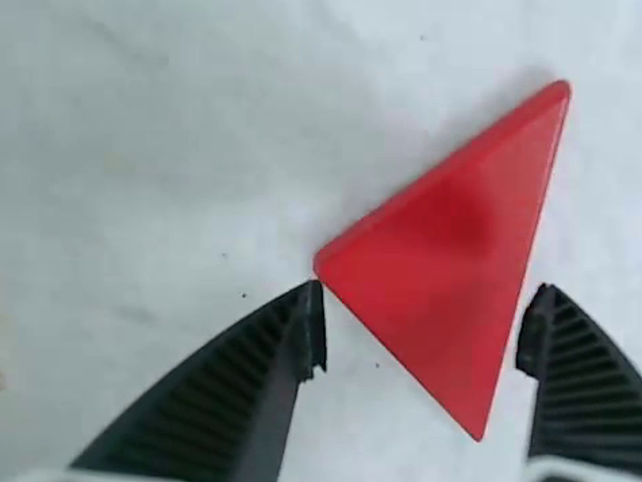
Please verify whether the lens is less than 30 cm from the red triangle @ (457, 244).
Yes.
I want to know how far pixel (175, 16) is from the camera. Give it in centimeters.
12.7
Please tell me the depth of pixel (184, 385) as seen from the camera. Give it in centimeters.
10.0
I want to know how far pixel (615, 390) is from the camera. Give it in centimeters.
9.5
